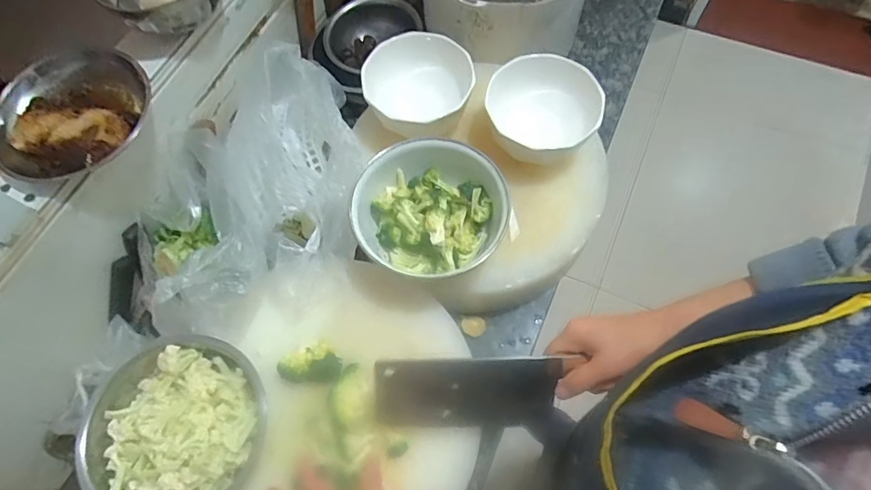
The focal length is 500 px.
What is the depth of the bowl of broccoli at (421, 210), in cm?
63.0
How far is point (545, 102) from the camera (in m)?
0.639
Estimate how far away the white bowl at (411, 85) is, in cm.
70.0
